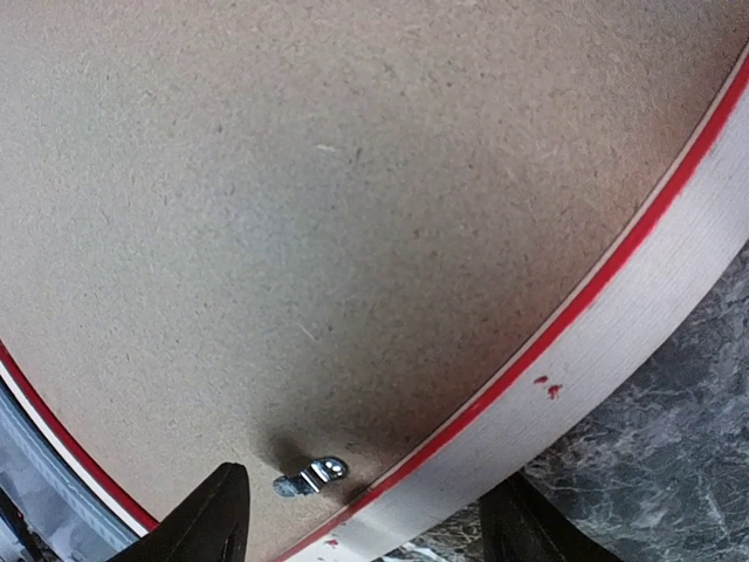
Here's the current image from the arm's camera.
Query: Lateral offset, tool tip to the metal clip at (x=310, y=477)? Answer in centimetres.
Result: For the metal clip at (x=310, y=477): 1.5cm left.
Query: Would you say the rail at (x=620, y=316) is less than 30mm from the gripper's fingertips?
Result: no
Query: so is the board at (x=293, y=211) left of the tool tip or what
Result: yes
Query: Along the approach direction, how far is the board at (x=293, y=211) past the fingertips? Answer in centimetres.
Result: Roughly 1.2cm.
